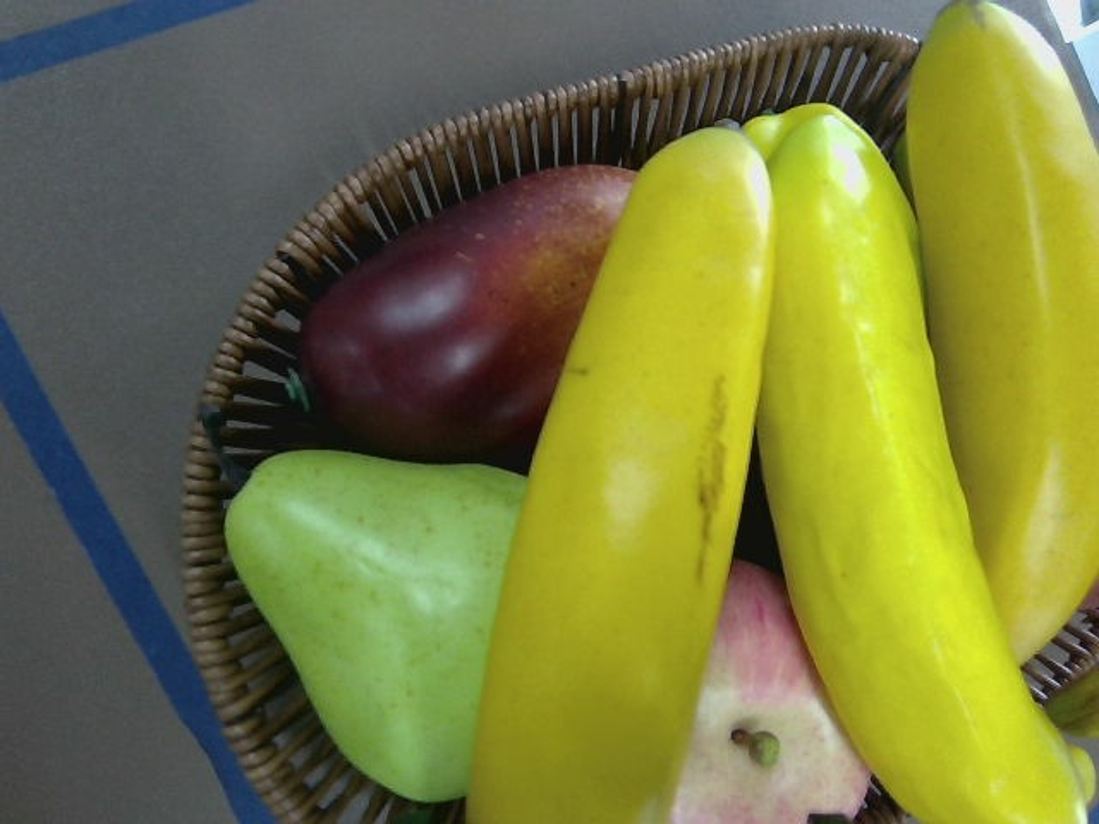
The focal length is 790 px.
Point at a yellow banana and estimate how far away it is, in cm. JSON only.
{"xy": [615, 574], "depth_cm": 14.0}
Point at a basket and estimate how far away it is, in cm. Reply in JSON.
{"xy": [612, 119], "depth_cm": 22.4}
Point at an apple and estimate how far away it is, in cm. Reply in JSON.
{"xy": [773, 759], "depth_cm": 17.7}
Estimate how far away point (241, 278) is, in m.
0.225
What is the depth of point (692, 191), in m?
0.160
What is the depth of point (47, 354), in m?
0.209
